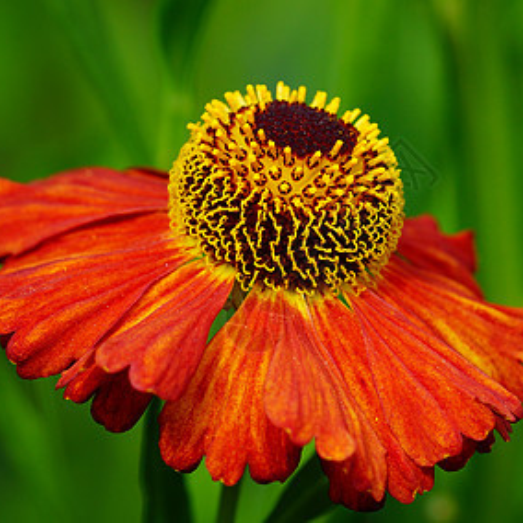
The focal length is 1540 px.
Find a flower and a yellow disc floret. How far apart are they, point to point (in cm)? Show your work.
Flower: pixel (293, 293), depth ≈ 12.7 cm
Yellow disc floret: pixel (288, 190), depth ≈ 12.7 cm
Offset across the image ≈ 0.9 cm
Depth offset = 12.7 - 12.7 = 0.0 cm
Straight-line distance = √(offset across the image² + depth offset²) = √(0.9² + 0.0²) = 0.9 cm
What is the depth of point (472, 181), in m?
0.17
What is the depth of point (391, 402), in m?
0.12
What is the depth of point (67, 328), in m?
0.12
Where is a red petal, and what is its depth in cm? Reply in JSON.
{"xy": [74, 291], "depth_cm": 12.1}
